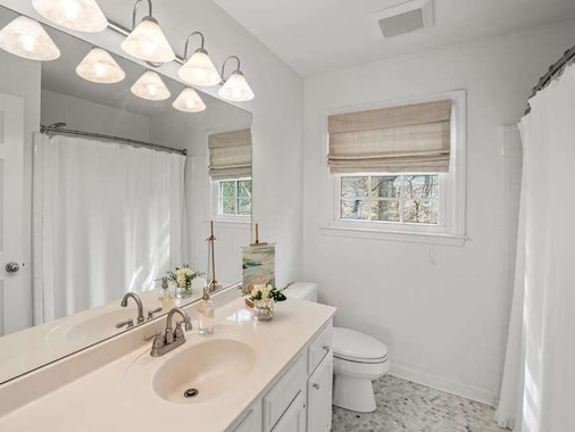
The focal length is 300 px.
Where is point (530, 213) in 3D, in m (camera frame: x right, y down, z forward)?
(1.23, -0.02, 1.64)

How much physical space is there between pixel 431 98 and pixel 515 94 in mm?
473

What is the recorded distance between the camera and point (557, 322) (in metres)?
1.25

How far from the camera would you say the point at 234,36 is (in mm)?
1729

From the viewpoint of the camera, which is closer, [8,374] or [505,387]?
[8,374]

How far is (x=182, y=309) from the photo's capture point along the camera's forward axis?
4.47ft

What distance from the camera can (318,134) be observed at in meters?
2.58

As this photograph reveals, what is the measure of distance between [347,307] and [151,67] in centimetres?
221

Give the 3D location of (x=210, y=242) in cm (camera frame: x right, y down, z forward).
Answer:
(-43, 14, 159)

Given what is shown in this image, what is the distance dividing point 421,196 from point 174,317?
1924 millimetres

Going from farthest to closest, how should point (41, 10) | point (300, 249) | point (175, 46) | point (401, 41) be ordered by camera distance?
point (300, 249)
point (401, 41)
point (175, 46)
point (41, 10)

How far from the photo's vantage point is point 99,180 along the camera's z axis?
1.06 meters

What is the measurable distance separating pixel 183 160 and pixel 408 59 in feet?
6.16

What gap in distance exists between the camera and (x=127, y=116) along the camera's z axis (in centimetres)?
115

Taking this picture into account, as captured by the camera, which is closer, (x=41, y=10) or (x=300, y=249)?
(x=41, y=10)

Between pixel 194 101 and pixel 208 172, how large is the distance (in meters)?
0.36

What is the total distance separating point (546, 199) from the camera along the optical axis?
1.49m

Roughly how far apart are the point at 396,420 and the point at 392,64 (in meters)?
2.44

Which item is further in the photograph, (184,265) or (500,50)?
(500,50)

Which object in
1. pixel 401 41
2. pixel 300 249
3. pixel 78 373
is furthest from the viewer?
pixel 300 249

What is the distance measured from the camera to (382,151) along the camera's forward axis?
233cm

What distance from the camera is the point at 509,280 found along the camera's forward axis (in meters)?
2.08

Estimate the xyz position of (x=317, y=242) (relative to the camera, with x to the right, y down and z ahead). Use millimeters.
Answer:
(244, 224, 2633)
